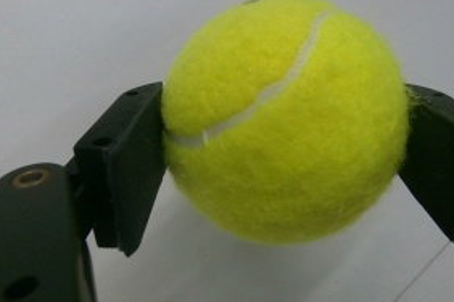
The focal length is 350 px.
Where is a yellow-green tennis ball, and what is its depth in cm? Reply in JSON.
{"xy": [284, 95], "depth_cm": 6.4}
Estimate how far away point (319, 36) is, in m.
0.066
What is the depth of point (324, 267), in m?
0.146
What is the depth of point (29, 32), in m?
0.176
